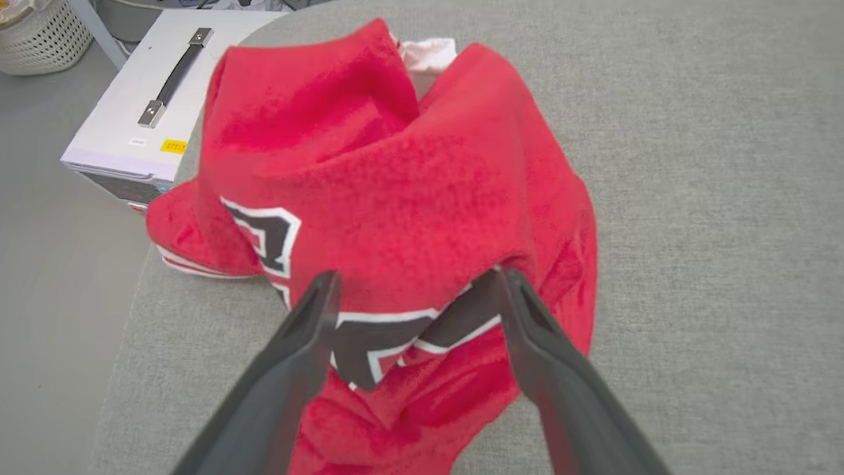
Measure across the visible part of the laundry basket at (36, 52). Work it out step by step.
Physical size ≈ 13.7 cm
Edges: (17, 17), (47, 72)
Apparent size = √((47 - 17)² + (72 - 17)²) = 63 px
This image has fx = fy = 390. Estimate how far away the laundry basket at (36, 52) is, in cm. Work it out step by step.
Distance from the camera = focal length · physical size / apparent size = 390 · 13.7 / 63 = 84.8 cm
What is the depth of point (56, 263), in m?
0.735
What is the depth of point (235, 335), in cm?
20.8
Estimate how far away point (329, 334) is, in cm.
9.0
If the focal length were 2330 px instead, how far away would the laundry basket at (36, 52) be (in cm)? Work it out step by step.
Distance from the camera = focal length · physical size / apparent size = 2330 · 13.7 / 63 = 506.7 cm
